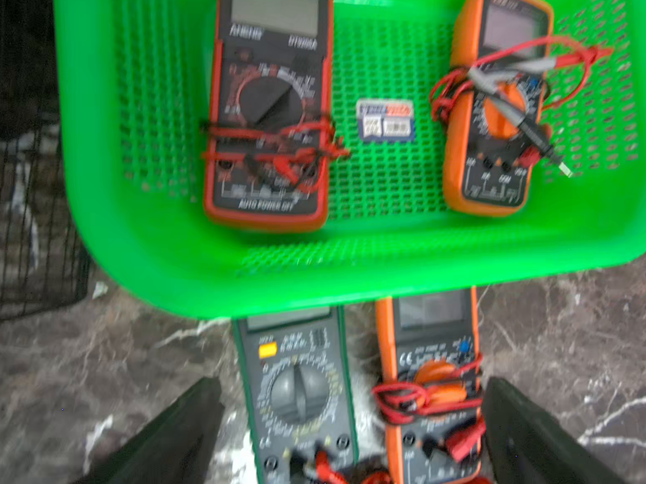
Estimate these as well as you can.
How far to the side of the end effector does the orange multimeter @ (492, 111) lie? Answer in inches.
right: 4.6 inches

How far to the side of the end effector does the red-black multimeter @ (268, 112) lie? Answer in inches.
left: 2.3 inches

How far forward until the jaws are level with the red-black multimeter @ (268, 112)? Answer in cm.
14.9 centimeters

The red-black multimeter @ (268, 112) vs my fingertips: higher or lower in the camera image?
higher

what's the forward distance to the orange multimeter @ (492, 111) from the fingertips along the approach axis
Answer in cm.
18.7 centimeters

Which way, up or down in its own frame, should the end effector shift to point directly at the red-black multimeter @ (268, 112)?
up

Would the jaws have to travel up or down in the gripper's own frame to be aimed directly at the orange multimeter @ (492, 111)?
up

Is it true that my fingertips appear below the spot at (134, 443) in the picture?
no

